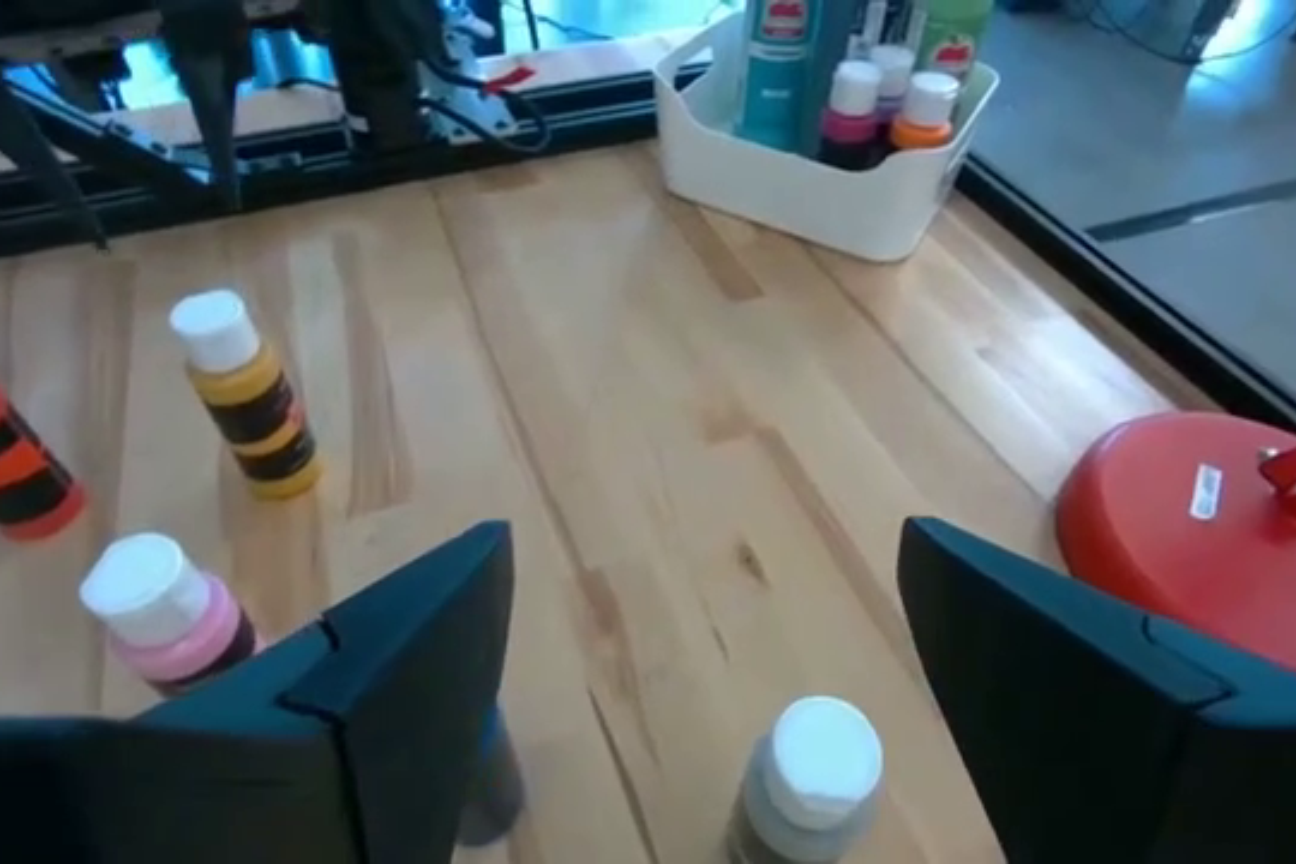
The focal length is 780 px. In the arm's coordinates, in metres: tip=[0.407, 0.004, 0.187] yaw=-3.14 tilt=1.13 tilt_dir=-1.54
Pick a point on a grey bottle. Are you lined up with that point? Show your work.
Grey bottle: pixel (800, 781)
Spot straight below the gripper: below the image
Offset right in the image: about 0.020 m
Offset up in the image: about 0.005 m
Image right, in the arm's axes = (cos(yaw), sin(yaw)) = (cos(-3.14), sin(-3.14)) = (-1.000, -0.002)
Image up, in the arm's axes = (-sin(yaw), cos(yaw)) = (0.002, -1.000)
Move = offset right * image right + offset up * image up = 0.020 * (-1.000, -0.002) + 0.005 * (0.002, -1.000) = (-0.020, -0.005) m
New position = tip + move = (0.407, 0.004) + (-0.020, -0.005) = (0.387, -0.001) m
Length of the move = sqrt((-0.020)^2 + (-0.005)^2) = 0.021 m
Lined up (within 0.02 m)? 0.021 >= 0.02, so no
